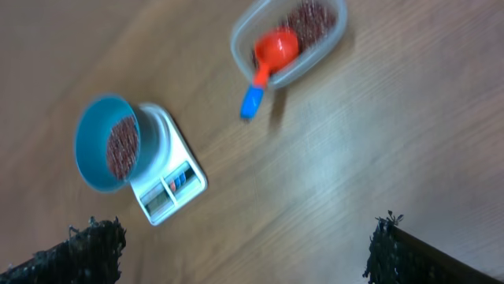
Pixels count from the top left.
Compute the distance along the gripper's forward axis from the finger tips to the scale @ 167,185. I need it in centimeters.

33.2 centimeters

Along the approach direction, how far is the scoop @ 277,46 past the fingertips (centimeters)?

33.7 centimeters

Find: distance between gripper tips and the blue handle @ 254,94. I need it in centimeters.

27.5 centimeters

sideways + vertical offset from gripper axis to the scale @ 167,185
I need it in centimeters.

Left by 15.9 centimeters and down by 20.7 centimeters

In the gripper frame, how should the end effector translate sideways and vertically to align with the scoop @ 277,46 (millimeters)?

Right by 39 millimeters and up by 40 millimeters

